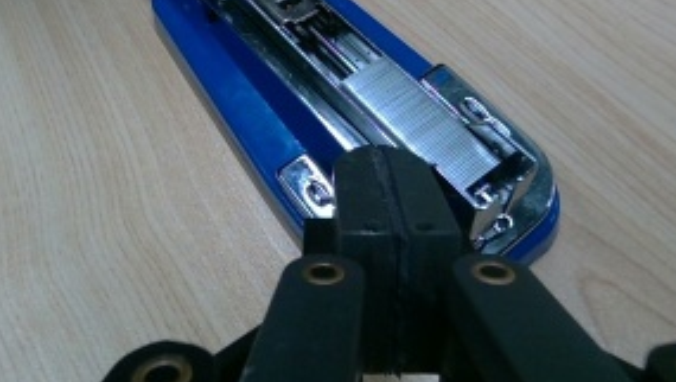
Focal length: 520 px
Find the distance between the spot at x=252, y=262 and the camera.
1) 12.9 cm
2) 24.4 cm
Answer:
1)
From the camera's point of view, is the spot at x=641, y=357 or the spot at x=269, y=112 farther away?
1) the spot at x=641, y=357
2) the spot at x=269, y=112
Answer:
2)
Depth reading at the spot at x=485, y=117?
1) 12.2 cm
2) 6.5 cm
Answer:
1)
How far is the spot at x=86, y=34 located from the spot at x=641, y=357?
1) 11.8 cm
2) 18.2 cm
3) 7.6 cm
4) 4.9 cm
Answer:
2)
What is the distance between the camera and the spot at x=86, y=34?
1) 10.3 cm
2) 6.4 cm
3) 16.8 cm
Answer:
3)
